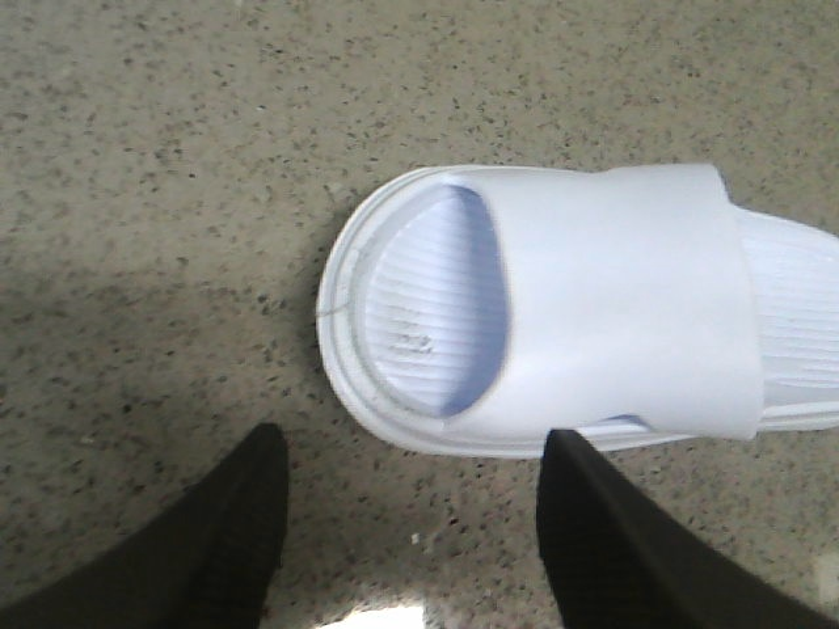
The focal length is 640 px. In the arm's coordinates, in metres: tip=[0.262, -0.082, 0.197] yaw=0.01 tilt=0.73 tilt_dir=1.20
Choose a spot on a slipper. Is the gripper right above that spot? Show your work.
Slipper: pixel (502, 304)
Where the gripper would land: (318, 478)
Offset right in the picture ≈ 0.041 m
Offset up in the picture ≈ 0.050 m
Picture right, in the arm's axes = (cos(yaw), sin(yaw)) = (cos(0.01), sin(0.01)) = (1.000, 0.010)
Picture up, in the arm's axes = (-sin(yaw), cos(yaw)) = (-0.010, 1.000)
Move = offset right · picture right + offset up · picture up = 0.041 · (1.000, 0.010) + 0.050 · (-0.010, 1.000) = (0.041, 0.050) m
New position = tip + move = (0.262, -0.082) + (0.041, 0.050) = (0.303, -0.032) m
Distance to move = √(0.041² + 0.050²) = 0.065 m
Lined up (within 0.02 m)? 0.065 ≥ 0.02, so no
